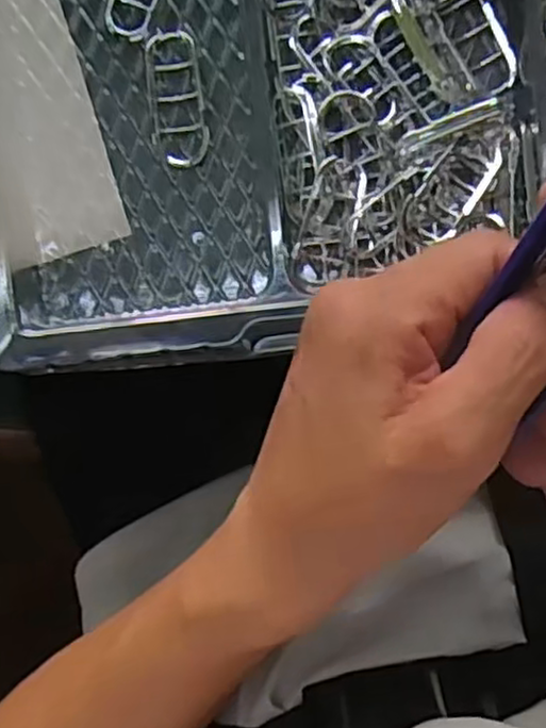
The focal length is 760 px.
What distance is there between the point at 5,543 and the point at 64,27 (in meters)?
0.466

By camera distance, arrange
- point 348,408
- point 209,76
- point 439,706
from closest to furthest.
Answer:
point 348,408 < point 439,706 < point 209,76

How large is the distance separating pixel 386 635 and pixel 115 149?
0.227 metres

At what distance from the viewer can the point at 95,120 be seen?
0.317 m

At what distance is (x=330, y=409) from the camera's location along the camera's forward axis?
22.1cm

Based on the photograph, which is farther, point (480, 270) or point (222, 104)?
point (222, 104)

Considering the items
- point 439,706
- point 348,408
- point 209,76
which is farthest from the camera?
point 209,76

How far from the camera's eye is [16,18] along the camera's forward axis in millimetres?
313

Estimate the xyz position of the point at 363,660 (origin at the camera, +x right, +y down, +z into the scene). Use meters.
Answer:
(0.036, 0.118, 0.298)

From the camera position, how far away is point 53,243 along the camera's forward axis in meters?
0.316

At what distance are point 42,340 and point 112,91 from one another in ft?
0.353

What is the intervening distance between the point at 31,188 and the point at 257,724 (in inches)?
9.41

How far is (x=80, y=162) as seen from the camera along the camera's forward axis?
0.315m

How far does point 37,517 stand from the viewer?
68.5cm

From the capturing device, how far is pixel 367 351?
21.6 centimetres

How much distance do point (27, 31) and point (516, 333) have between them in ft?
0.771

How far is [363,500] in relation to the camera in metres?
0.219

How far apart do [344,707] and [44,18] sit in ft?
0.986

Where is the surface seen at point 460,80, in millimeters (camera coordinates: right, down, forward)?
(73, -111, 295)

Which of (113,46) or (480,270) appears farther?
(113,46)

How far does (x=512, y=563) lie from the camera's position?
1.005 feet

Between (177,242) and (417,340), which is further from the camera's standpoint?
(177,242)

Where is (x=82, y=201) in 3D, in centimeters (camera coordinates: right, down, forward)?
(-7.9, -6.7, 31.5)
